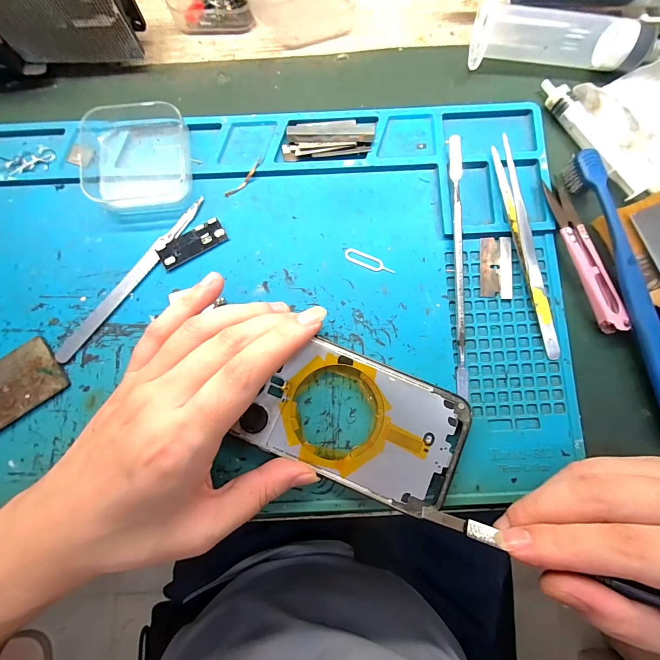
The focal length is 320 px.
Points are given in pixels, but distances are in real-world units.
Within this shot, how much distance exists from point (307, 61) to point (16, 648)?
1.37 meters

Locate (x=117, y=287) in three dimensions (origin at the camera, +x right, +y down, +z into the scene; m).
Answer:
(-0.133, -0.027, 0.202)

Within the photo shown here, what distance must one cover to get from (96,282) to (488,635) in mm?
546

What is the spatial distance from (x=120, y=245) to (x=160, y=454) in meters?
0.14

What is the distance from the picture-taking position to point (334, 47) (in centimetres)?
22.7

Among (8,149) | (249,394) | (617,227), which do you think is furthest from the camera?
(8,149)

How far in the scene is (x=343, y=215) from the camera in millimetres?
209

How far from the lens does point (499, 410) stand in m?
0.19

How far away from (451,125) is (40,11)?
25.3 centimetres

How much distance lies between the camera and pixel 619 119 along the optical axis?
0.20m

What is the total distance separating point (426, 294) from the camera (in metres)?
0.20

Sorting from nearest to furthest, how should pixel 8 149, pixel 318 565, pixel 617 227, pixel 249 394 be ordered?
1. pixel 249 394
2. pixel 617 227
3. pixel 8 149
4. pixel 318 565

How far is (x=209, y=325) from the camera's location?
0.16 meters

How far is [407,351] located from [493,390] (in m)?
0.06

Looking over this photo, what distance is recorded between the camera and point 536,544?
14.4cm

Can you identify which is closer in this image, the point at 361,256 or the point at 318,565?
the point at 361,256

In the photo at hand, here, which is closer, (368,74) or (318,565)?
(368,74)

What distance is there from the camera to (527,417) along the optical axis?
19.1 centimetres

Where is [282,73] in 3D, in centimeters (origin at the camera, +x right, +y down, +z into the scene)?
(-3.3, -17.8, 22.5)

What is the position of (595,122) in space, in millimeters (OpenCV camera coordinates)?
(168, -131, 204)

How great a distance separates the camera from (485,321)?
0.20 metres

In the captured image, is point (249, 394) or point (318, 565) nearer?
point (249, 394)

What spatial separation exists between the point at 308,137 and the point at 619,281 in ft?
0.69
